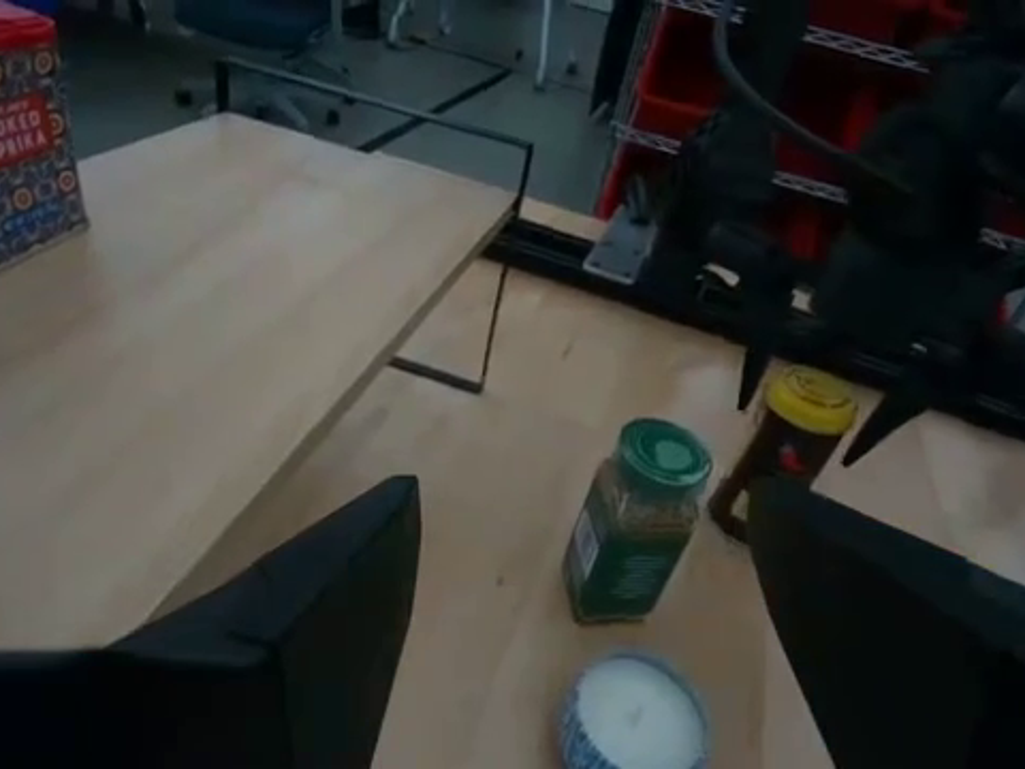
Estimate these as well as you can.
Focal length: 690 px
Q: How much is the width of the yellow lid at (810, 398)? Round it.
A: Around 5 centimetres across.
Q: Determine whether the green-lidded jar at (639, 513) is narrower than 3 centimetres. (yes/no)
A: No.
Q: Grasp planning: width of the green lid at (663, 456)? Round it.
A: Best guess: 4 centimetres.
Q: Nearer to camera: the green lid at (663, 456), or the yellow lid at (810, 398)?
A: The green lid is nearer.
